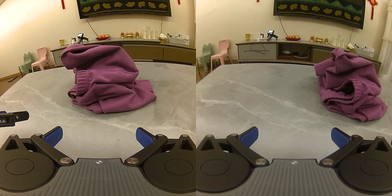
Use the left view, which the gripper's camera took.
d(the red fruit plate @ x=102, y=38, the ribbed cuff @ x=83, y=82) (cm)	159
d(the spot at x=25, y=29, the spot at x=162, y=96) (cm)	282
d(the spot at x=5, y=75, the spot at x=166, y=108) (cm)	422
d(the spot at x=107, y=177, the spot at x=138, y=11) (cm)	188
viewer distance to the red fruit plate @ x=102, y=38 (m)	1.58
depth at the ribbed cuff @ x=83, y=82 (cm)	26
